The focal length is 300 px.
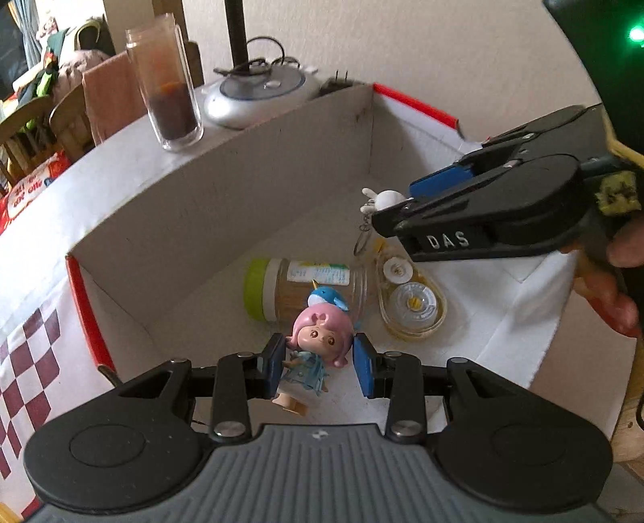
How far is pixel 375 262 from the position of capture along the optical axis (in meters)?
0.24

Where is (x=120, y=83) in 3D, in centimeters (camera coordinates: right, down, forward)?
(-51.0, -47.5, 54.2)

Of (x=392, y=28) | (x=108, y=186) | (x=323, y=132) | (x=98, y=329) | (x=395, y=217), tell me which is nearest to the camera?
(x=98, y=329)

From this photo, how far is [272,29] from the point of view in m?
0.51

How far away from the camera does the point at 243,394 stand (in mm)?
77

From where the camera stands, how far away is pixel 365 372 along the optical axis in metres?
0.11

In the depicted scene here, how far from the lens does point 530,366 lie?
10.0cm

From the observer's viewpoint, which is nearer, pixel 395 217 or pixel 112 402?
pixel 112 402

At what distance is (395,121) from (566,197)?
20.2 centimetres

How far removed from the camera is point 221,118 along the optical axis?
0.35 meters

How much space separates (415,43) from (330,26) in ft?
0.57

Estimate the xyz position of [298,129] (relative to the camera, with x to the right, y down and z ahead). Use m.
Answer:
(-0.016, -0.106, 0.213)

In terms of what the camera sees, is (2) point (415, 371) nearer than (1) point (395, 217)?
Yes

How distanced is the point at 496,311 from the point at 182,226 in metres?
0.26

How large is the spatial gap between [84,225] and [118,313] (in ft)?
0.66

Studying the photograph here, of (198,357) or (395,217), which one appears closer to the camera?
(395,217)

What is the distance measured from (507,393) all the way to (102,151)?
521 mm

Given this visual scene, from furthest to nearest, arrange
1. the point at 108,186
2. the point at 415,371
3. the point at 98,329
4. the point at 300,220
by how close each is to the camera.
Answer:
the point at 108,186 > the point at 300,220 > the point at 98,329 > the point at 415,371

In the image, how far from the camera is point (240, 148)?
191 millimetres

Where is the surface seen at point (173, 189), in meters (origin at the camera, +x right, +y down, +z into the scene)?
(-0.093, -0.051, 0.173)

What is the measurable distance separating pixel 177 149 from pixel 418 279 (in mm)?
325

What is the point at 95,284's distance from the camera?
15.4 cm

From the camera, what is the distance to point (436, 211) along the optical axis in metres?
0.12
